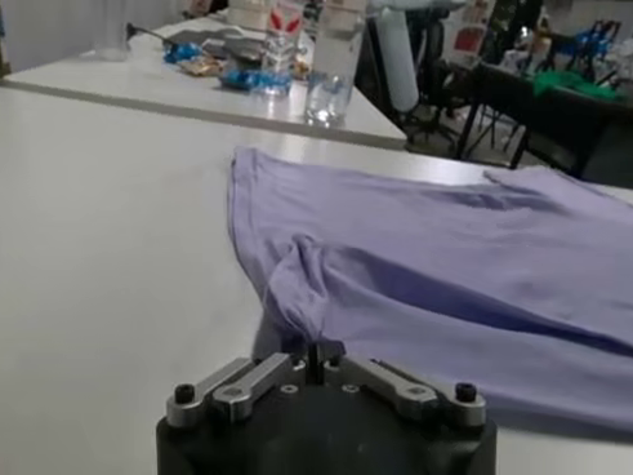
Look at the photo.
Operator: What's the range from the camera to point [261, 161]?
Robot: In this image, the depth of point [261, 161] is roughly 438 millimeters.
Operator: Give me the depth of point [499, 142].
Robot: The distance from the camera to point [499, 142] is 4221 millimeters.
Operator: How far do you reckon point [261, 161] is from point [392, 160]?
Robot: The actual distance between point [261, 161] and point [392, 160] is close to 193 millimeters.
